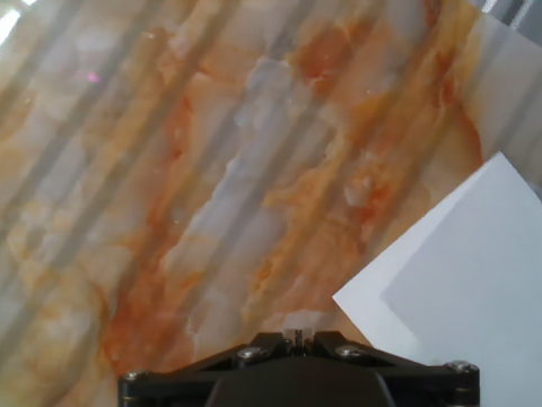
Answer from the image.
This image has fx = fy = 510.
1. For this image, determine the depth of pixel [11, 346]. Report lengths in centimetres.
It's roughly 32.2 cm from the lens.
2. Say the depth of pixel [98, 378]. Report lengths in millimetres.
Approximately 323 mm.
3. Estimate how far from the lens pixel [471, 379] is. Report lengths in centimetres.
It's about 11.4 cm away.
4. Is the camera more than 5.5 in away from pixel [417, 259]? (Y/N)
Y
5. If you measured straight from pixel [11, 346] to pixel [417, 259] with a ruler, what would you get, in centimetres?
~25.6 cm
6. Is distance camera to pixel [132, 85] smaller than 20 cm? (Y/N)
N
